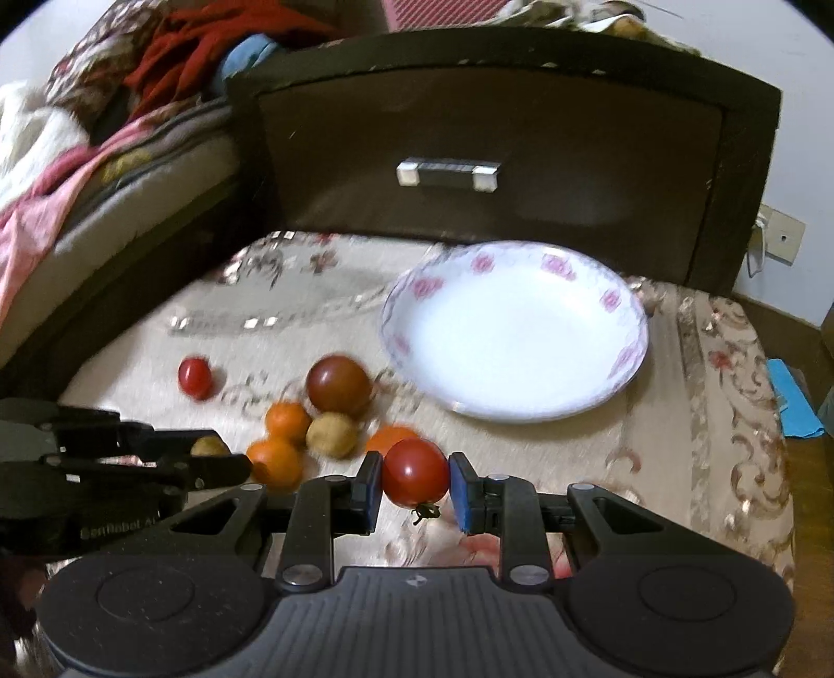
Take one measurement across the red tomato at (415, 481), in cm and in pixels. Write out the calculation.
Real span ≈ 2.5 cm
Endpoints: (415, 437), (415, 507)
Apparent span = 507 − 437 = 70 px
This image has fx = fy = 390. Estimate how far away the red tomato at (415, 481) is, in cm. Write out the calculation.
Distance = focal length × real span / apparent span = 390 × 2.5 / 70 = 13.9 cm
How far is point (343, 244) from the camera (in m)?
0.397
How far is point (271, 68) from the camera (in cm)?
28.9
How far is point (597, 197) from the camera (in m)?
0.274
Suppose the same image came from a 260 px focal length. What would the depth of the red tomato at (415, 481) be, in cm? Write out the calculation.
Distance = focal length × real span / apparent span = 260 × 2.5 / 70 = 9.3 cm
